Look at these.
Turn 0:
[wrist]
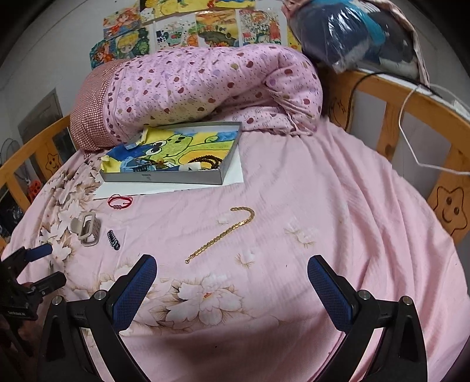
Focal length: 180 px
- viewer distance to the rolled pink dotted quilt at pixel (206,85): 0.389 m
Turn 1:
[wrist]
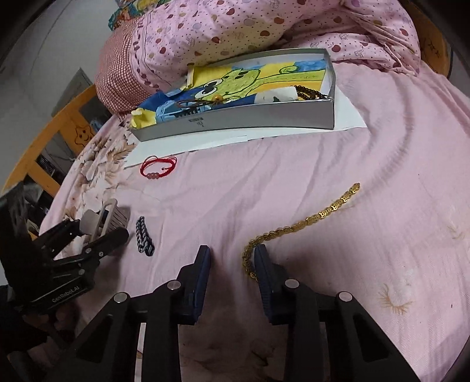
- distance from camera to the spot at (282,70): 0.258 m
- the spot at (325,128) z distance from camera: 0.153 m
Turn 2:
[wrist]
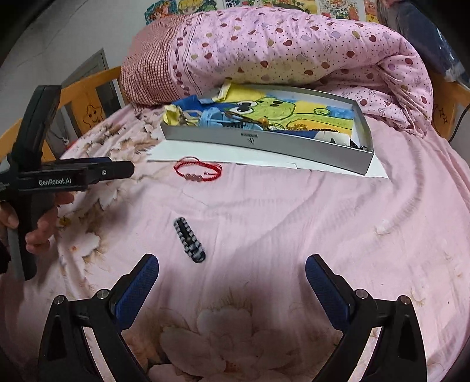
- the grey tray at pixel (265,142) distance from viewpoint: 0.225 m
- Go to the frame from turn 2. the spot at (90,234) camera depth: 0.169 m
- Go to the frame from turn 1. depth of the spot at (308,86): 0.204 m
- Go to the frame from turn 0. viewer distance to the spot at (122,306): 0.063 m
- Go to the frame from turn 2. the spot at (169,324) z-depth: 0.106 m
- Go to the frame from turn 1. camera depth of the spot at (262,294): 0.084 m
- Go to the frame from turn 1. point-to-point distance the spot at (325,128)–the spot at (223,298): 0.177 m
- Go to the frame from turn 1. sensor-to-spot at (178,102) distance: 0.251 m
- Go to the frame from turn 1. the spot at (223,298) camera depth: 0.107 m
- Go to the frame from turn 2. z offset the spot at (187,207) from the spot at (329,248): 0.054 m
